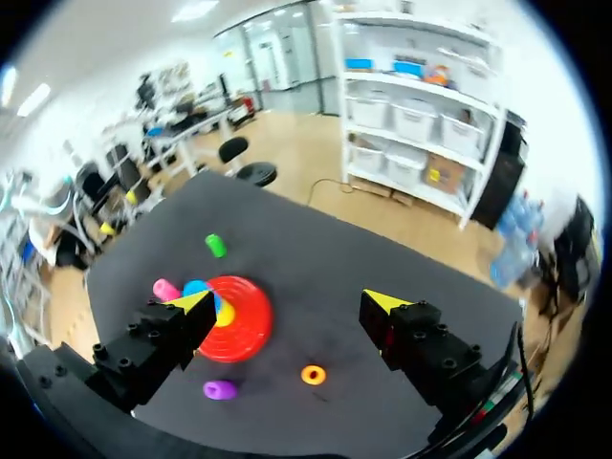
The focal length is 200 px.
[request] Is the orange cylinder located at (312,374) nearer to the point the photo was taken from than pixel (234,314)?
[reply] Yes
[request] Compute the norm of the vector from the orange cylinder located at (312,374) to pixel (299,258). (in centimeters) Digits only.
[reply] 23.7
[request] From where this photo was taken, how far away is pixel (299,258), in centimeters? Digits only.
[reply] 41.6
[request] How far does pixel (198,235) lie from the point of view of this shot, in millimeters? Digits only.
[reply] 501
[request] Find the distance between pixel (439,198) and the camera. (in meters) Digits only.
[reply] 1.281
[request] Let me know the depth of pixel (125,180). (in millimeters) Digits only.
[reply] 1350
